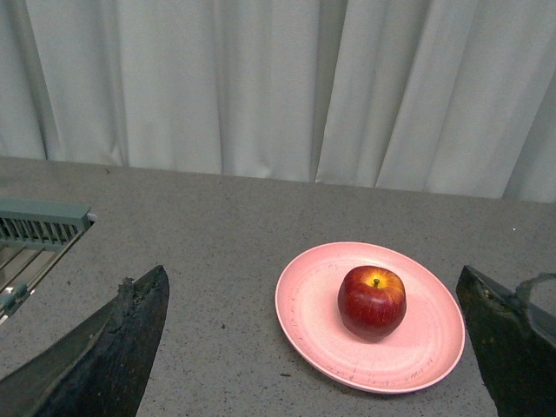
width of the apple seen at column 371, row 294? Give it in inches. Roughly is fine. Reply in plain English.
The apple seen at column 371, row 294 is approximately 3in in width.
